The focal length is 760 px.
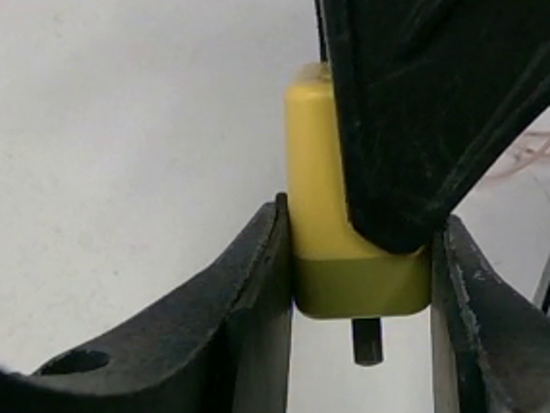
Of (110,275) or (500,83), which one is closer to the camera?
(500,83)

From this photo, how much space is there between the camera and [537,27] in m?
0.111

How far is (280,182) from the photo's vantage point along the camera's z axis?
1.418 ft

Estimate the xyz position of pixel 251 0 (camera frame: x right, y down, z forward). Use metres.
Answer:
(-0.016, -0.142, 0.521)

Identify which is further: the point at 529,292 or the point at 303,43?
the point at 303,43

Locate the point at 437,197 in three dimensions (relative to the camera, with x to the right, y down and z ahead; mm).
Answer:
(27, -1, 124)

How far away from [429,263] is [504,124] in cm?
3.1

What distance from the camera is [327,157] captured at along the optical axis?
0.134 m

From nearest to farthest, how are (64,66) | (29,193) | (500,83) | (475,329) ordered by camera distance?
(475,329), (500,83), (29,193), (64,66)

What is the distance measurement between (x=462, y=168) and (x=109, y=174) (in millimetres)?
329

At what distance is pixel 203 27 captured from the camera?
1.646 ft

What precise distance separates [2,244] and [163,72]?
5.54 inches

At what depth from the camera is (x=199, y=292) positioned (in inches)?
4.17

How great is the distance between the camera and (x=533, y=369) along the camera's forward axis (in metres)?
0.073

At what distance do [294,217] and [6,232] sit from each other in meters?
0.297

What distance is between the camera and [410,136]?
12.1cm

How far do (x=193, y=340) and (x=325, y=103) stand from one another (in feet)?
0.194

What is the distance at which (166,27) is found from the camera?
1.638 feet

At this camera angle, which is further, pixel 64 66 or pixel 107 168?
pixel 64 66

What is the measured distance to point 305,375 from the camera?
0.074m

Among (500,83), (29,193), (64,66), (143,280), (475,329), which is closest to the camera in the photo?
(475,329)

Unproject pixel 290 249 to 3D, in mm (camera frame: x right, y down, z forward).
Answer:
(3, 8, 141)

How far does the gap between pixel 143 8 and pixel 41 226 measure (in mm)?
175
